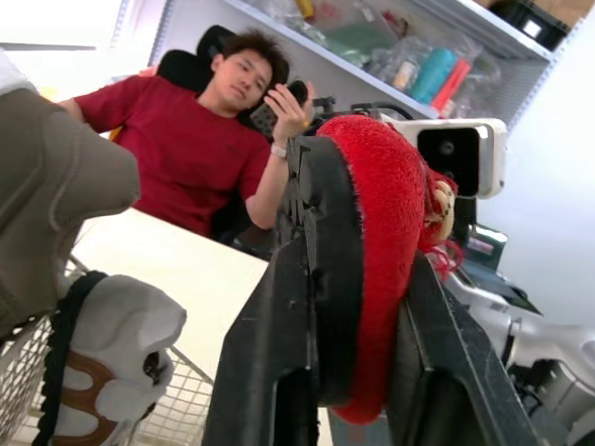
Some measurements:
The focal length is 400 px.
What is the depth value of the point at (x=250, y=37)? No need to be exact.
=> 45 inches
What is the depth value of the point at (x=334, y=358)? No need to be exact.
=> 3 inches
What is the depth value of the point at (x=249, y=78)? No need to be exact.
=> 45 inches
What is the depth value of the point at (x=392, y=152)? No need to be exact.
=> 3 inches
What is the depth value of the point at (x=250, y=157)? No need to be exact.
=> 44 inches
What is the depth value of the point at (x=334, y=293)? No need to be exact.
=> 3 inches
